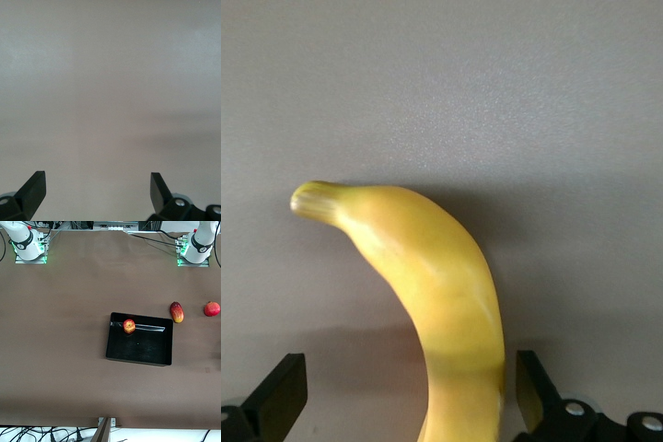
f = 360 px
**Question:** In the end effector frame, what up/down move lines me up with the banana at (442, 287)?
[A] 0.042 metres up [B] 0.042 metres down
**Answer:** [A] 0.042 metres up

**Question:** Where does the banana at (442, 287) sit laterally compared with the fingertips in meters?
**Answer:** 0.013 metres right

